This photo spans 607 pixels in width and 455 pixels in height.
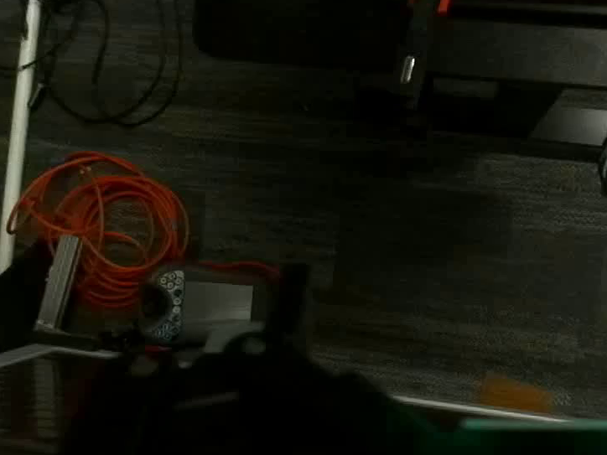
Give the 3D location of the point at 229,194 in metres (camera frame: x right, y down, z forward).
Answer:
(-0.158, -0.072, 1.351)

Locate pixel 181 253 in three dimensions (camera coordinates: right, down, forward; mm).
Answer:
(-260, 55, 1363)

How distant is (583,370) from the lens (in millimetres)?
1159

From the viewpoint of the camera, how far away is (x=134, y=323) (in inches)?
53.18

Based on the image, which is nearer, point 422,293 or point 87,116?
point 422,293

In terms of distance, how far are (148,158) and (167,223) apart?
0.158 metres

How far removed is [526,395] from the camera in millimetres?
1190

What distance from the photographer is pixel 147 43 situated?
1.395 m

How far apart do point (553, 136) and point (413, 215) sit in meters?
0.319

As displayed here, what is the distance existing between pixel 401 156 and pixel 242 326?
480 mm

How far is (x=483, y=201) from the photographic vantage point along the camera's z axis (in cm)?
120.0

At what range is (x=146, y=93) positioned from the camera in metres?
1.399

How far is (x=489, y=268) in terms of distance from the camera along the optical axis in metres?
1.202

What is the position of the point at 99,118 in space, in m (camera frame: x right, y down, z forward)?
(-0.458, -0.248, 1.431)

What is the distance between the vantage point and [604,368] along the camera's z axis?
114.9 cm

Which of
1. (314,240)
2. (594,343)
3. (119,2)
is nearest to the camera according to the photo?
(594,343)

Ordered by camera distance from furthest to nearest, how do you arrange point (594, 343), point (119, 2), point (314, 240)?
point (119, 2), point (314, 240), point (594, 343)

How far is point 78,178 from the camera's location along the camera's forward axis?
4.711 feet

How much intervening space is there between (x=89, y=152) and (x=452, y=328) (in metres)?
0.892

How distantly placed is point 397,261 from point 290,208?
0.833ft

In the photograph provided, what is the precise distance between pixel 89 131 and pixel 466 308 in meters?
0.922

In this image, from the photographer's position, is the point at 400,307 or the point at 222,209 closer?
the point at 400,307

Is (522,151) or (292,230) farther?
(292,230)
